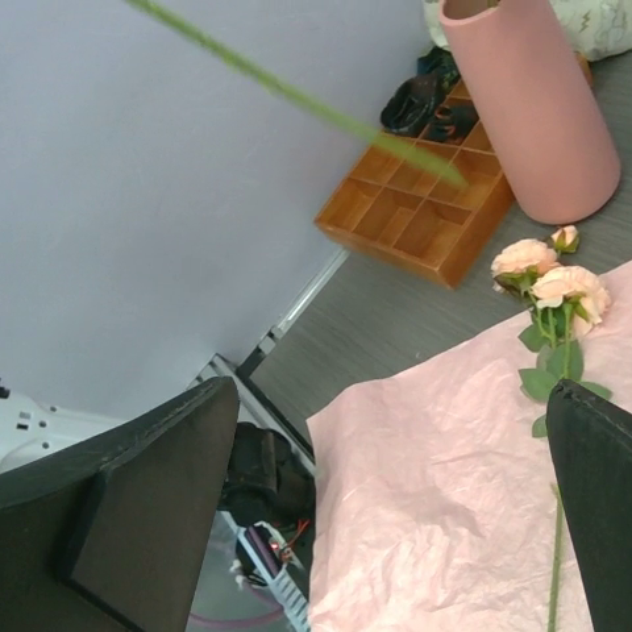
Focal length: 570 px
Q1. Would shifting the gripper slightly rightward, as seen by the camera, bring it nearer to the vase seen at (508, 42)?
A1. yes

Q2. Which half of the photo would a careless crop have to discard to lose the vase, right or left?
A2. right

